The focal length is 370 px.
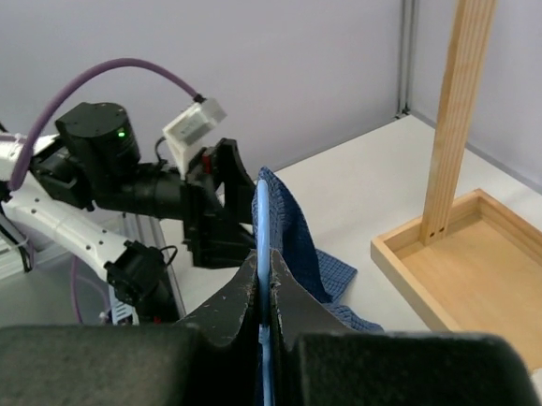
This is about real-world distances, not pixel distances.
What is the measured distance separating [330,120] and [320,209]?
0.299 m

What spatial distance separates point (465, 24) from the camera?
0.397 m

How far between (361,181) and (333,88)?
25.9cm

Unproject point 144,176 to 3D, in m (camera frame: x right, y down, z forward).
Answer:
(-0.131, -0.028, 0.380)

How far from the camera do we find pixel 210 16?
706 mm

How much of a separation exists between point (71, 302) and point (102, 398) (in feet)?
2.643

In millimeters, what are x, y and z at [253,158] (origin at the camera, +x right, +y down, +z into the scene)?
(-45, -114, 943)

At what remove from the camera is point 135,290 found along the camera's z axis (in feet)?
1.845

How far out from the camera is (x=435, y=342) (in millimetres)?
33

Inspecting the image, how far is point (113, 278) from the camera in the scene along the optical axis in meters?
0.557

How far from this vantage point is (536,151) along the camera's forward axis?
0.710 m

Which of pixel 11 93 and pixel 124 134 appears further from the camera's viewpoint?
pixel 11 93

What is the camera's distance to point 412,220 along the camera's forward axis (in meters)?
0.649

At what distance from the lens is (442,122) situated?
0.486 m

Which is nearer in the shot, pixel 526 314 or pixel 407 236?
pixel 526 314

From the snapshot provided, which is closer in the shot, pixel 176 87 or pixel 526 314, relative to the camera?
pixel 526 314

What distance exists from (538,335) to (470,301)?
95 millimetres
